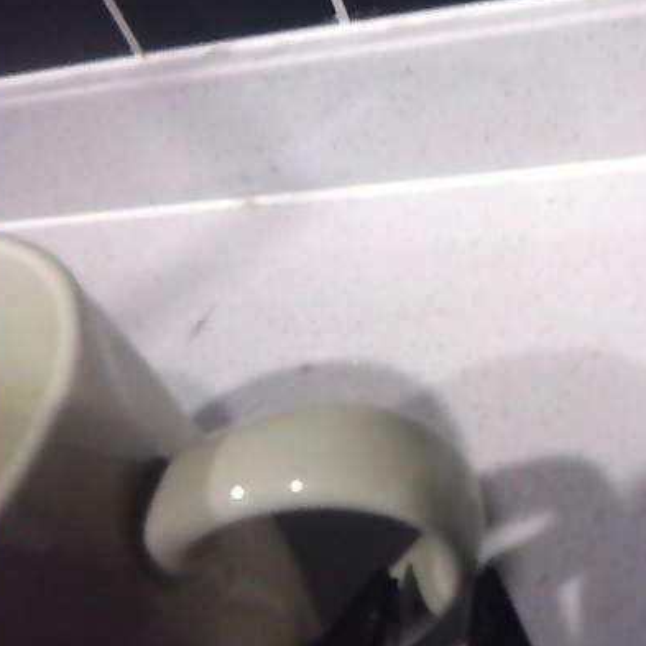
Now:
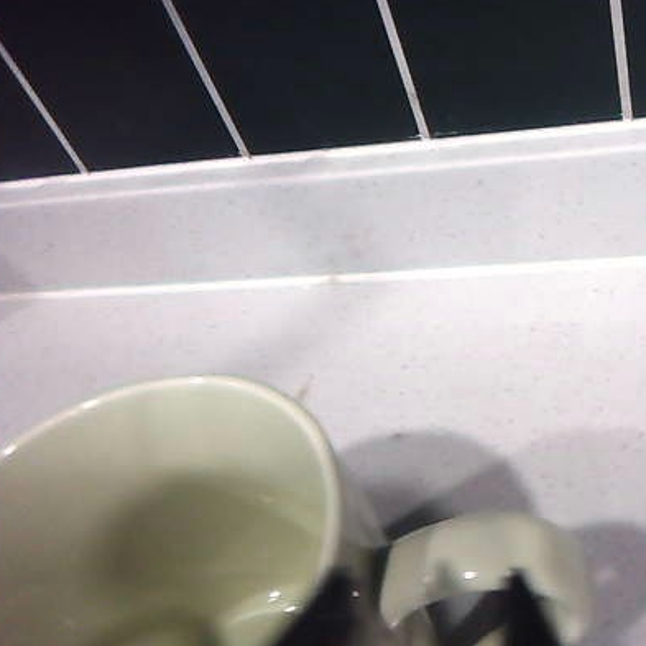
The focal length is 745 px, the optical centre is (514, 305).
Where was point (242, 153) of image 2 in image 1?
[133, 50]
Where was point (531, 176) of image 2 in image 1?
[469, 59]
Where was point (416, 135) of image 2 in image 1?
[332, 16]
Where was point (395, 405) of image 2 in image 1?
[306, 333]
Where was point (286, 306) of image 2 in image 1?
[195, 233]
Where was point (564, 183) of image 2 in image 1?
[508, 66]
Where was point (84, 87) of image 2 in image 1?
out of view
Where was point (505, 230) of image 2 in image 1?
[443, 133]
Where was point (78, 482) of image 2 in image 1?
out of view
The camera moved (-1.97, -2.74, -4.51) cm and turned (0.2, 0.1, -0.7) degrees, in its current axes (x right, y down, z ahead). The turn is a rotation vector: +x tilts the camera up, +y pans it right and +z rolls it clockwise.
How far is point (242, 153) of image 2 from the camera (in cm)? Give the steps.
In image 1: (133, 50)
Lens distortion: small
With the camera's turn undone = (133, 50) rotated by (-0.2, -0.1, 0.7) degrees = (135, 48)
Disparity in x = 135 - 242 = -107 px
Pixels from centre = 135 - 514 = -379 px
Depth = (focal length * move right - pixels from centre * move ahead) / disparity = (745 * (-1.97) - (-379) * (-4.51)) / (-107) = (-1467.65 - 1709.29) / (-107) = -3176.94 / (-107) = 29.7 cm
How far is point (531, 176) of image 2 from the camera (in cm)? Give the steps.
In image 1: (469, 59)
Lens distortion: small
With the camera's turn undone = (469, 59) rotated by (-0.2, -0.1, 0.7) degrees = (471, 61)
Disparity in y = 61 - 176 = -115 px
Pixels from centre = 61 - 305 = -244 px
Depth = (focal length * move down - pixels from centre * move ahead) / disparity = (745 * (-2.74) - (-244) * (-4.51)) / (-115) = (-2041.3 - 1100.44) / (-115) = -3141.74 / (-115) = 27.3 cm
